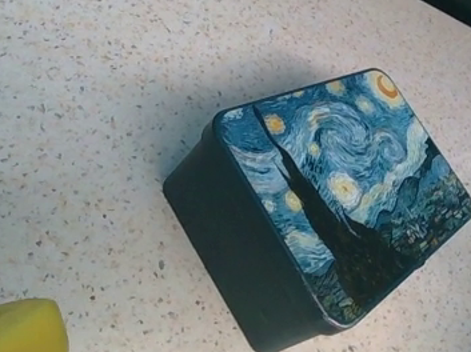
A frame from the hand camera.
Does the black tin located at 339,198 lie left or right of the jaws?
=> right
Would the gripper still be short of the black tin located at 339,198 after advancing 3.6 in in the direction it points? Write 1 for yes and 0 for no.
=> 1
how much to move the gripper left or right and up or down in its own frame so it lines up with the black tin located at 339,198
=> 0.4 in right, then 3.6 in down
